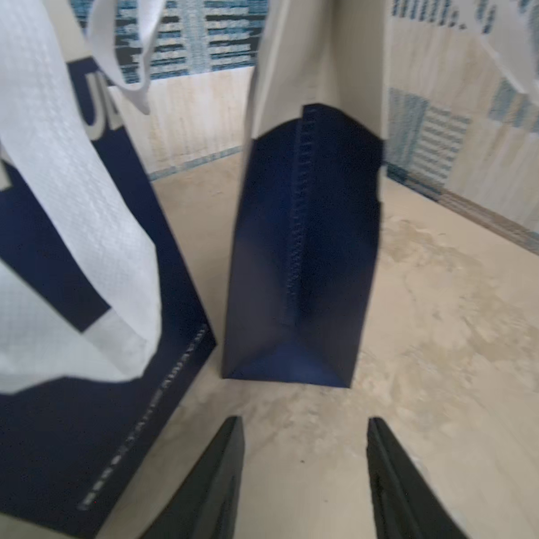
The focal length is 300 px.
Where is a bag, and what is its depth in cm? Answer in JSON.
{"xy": [306, 238], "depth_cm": 15.4}
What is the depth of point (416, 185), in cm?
55.0
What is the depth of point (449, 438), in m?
0.21
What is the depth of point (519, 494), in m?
0.19
